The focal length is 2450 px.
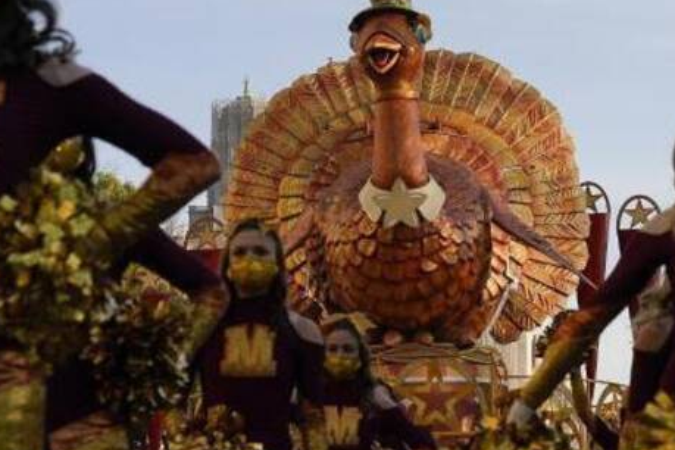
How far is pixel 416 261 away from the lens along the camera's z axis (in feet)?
79.9

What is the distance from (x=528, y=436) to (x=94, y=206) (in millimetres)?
1587

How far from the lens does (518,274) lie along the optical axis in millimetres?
25951

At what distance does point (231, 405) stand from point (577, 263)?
15.9m

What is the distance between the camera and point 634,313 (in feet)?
37.3

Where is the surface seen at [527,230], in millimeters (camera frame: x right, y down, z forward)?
(2007, 55, 25845)

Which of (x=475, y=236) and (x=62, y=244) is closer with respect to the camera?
(x=62, y=244)

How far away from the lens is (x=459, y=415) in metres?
24.2

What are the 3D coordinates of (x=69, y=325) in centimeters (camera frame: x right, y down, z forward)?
(-66, 25, 611)

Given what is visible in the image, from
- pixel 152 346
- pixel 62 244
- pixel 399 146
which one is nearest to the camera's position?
pixel 62 244

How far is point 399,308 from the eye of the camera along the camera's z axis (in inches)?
974

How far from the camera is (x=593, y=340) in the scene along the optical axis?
720 cm

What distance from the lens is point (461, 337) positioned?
25.4 meters

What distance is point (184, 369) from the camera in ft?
24.9

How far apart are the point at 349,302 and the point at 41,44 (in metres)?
18.4

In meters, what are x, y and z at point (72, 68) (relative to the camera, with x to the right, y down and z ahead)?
(-0.70, -0.42, 6.53)

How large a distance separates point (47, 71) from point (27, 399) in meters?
0.93

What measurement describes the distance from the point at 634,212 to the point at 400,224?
189 inches

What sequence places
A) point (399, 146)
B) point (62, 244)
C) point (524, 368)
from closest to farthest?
point (62, 244) < point (399, 146) < point (524, 368)

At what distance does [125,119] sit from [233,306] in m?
4.98

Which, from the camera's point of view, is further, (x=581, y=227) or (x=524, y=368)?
(x=524, y=368)

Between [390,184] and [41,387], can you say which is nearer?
[41,387]

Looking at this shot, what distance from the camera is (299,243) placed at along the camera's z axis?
994 inches
